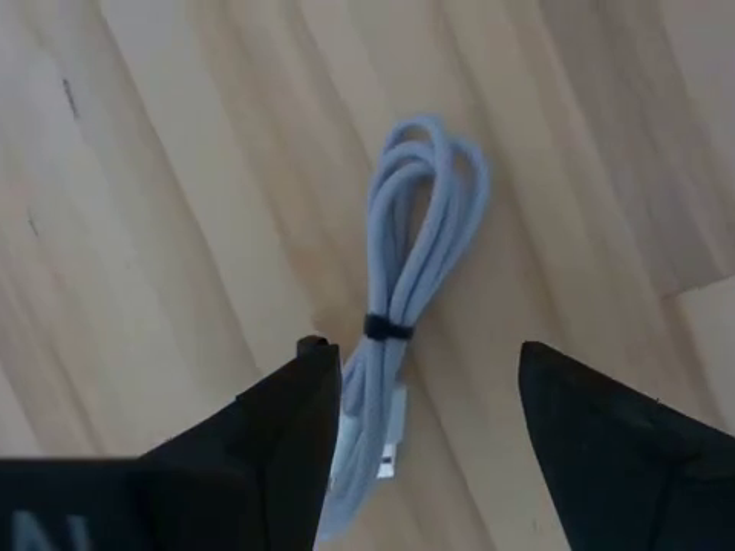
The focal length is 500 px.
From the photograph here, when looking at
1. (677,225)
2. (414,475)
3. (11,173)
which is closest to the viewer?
(677,225)

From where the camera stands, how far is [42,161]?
171 mm

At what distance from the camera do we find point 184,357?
165 millimetres

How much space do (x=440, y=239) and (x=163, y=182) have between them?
0.09 meters

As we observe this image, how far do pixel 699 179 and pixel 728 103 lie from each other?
2.0 cm

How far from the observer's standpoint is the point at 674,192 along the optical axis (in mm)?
123

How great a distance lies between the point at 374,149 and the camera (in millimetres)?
142

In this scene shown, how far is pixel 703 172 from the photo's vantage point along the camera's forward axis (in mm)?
121

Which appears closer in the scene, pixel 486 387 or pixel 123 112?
pixel 486 387

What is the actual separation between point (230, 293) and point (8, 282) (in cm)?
8.6

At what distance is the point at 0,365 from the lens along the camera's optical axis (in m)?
0.18

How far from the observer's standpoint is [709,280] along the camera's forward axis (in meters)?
0.12

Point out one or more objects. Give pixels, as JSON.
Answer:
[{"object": "pale grey cable", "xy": [400, 308]}]

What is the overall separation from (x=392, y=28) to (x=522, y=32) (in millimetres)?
35

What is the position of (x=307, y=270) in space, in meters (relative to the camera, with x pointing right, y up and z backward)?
(-0.018, 0.002, -0.151)

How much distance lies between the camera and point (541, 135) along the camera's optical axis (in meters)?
0.13

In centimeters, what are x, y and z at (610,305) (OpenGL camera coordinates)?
(6.6, -0.8, -13.0)

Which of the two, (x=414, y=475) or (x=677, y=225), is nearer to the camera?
(x=677, y=225)
